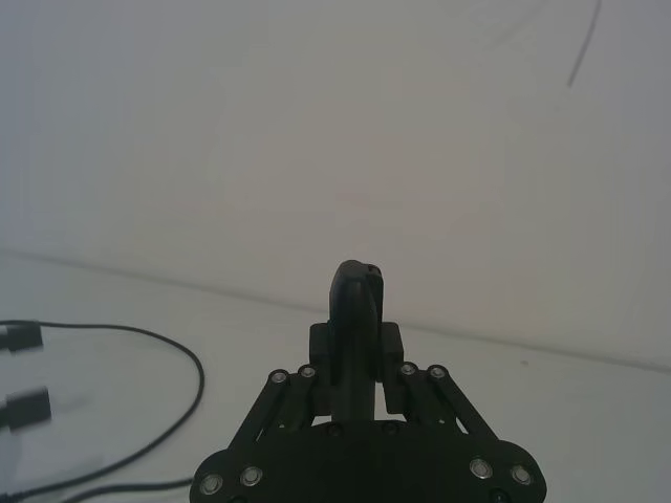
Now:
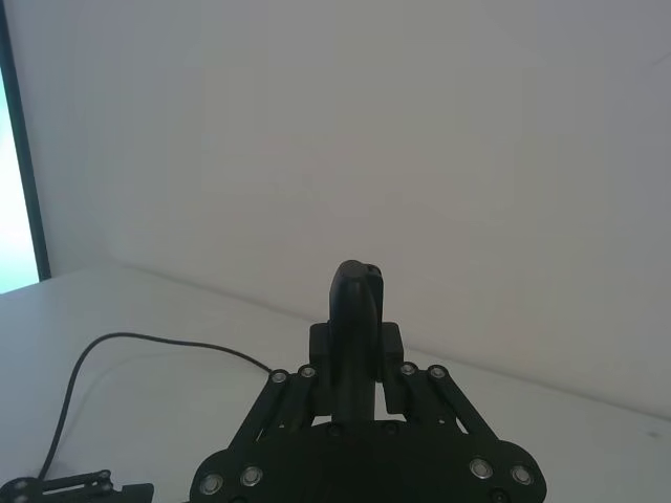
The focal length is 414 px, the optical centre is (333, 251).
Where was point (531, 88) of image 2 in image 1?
[398, 40]
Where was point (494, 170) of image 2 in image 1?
[372, 120]
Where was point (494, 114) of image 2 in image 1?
[368, 66]
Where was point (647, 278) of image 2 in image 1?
[505, 212]
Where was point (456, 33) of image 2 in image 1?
out of view
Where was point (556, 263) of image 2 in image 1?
[432, 205]
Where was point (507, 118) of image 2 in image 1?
[380, 70]
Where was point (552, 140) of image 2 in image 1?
[419, 90]
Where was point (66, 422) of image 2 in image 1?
out of view
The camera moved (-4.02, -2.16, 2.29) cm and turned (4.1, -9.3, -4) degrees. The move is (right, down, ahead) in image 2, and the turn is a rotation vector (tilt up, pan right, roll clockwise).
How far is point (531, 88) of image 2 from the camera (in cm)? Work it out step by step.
In image 1: (398, 40)
Lens distortion: small
Corrected for the turn = (398, 40) rotated by (-4.1, 9.3, 4) degrees = (480, 76)
Shift in x = 480 - 531 = -51 px
Pixels from centre = 480 - 333 = 147 px
Depth = (focal length * move right - pixels from centre * move ahead) / shift = (414 * (-4.02) - 147 * 2.29) / (-51) = (-1664.28 - 336.63) / (-51) = -2000.91 / (-51) = 39.2 cm
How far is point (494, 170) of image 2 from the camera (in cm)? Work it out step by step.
In image 1: (372, 120)
Lens distortion: small
Corrected for the turn = (372, 120) rotated by (-4.1, 9.3, 4) degrees = (448, 154)
Shift in x = 448 - 494 = -46 px
Pixels from centre = 448 - 333 = 115 px
Depth = (focal length * move right - pixels from centre * move ahead) / shift = (414 * (-4.02) - 115 * 2.29) / (-46) = (-1664.28 - 263.35) / (-46) = -1927.63 / (-46) = 41.9 cm
